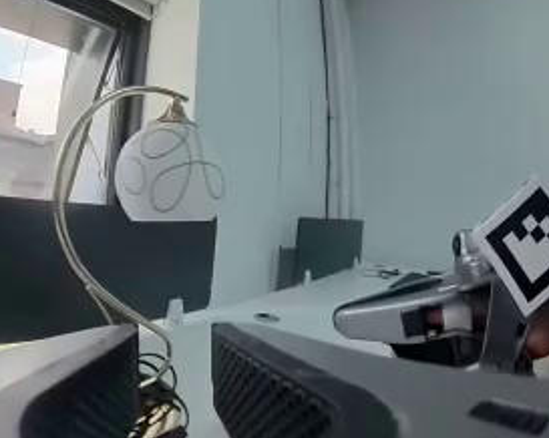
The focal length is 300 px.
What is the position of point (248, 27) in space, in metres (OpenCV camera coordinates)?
(-0.058, -0.674, 0.957)

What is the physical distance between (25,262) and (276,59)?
1.14 metres

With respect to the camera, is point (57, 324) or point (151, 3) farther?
point (151, 3)

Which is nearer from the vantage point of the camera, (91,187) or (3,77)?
(3,77)

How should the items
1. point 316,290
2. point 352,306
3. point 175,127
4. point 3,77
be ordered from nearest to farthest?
point 352,306 → point 175,127 → point 3,77 → point 316,290

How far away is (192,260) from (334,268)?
2.889 feet

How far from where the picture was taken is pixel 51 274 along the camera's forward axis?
1.269ft

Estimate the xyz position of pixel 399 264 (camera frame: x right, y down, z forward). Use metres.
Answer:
(0.711, 0.259, 1.787)

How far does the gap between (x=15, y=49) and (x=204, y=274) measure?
796 mm

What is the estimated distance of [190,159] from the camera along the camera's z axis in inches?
11.26

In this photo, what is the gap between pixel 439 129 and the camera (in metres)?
1.70

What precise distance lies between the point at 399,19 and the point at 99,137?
1928 millimetres

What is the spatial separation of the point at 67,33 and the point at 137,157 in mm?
780

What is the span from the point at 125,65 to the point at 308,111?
0.89 m

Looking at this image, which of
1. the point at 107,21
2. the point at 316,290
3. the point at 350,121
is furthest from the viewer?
the point at 350,121

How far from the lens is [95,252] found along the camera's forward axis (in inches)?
17.85

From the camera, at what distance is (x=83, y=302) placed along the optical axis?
0.44 meters

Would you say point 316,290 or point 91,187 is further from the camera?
point 316,290

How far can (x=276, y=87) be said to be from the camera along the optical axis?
1.14 metres

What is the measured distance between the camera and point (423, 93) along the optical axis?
172.1 centimetres

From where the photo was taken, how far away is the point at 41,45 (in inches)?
23.43

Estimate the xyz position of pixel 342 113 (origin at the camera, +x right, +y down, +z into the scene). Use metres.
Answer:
(0.391, -0.564, 1.655)

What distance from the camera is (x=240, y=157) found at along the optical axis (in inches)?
36.59
